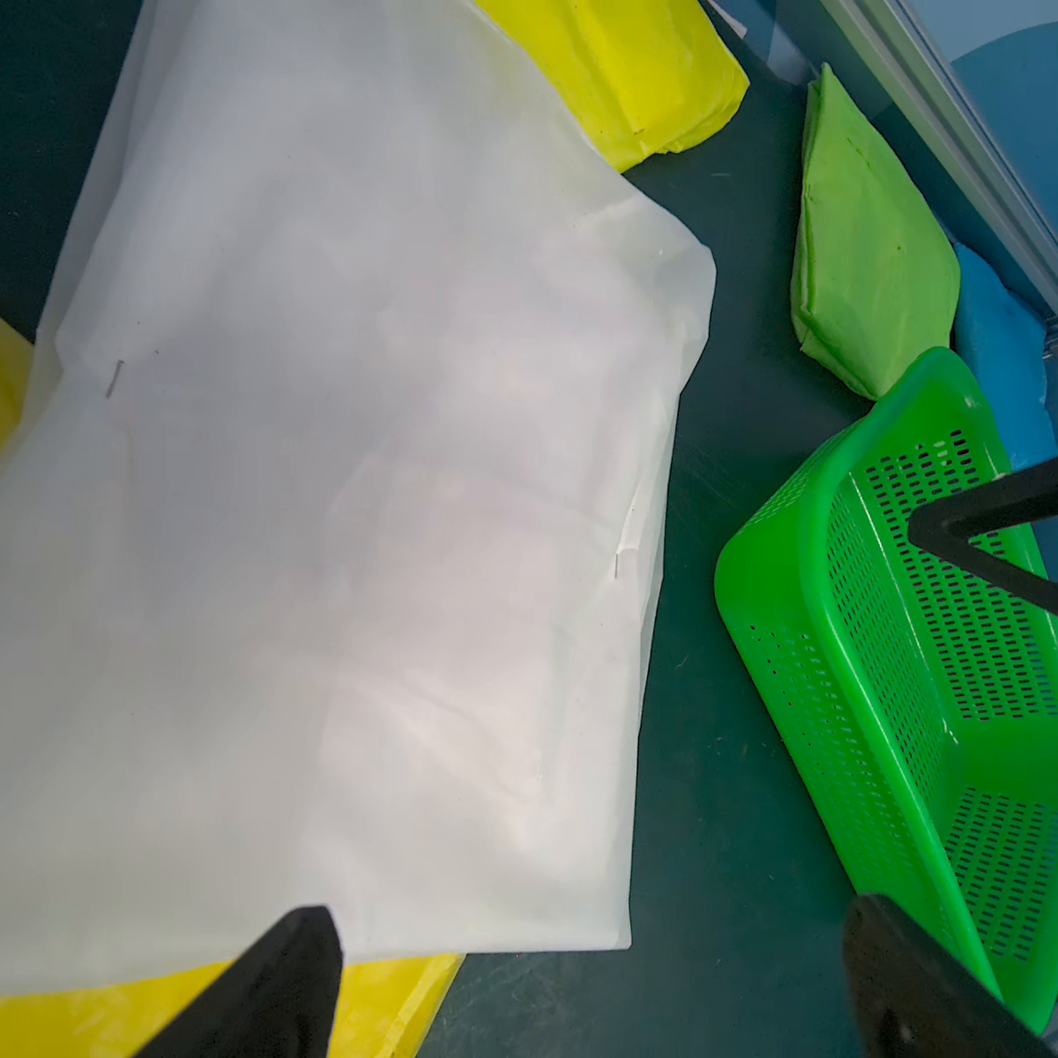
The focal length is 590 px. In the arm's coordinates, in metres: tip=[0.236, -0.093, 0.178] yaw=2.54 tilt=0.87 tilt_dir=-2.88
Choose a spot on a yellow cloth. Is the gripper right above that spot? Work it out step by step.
Yellow cloth: at (648, 78)
Going straight down, the gripper lands at: (368, 767)
Offset right in the picture ~ 0.142 m
Offset up in the picture ~ 0.333 m
Picture right, in the arm's axes = (cos(yaw), sin(yaw)) = (cos(2.54), sin(2.54)) = (-0.824, 0.566)
Picture up, in the arm's axes = (-sin(yaw), cos(yaw)) = (-0.566, -0.824)
Move = offset right * picture right + offset up * picture up = 0.142 * (-0.824, 0.566) + 0.333 * (-0.566, -0.824) = (-0.305, -0.194) m
Goal = tip + move = (0.236, -0.093) + (-0.305, -0.194) = (-0.069, -0.287) m
Distance to move = sqrt((-0.305)**2 + (-0.194)**2) = 0.361 m
Lined up (within 0.02 m)? 0.361 >= 0.02, so no
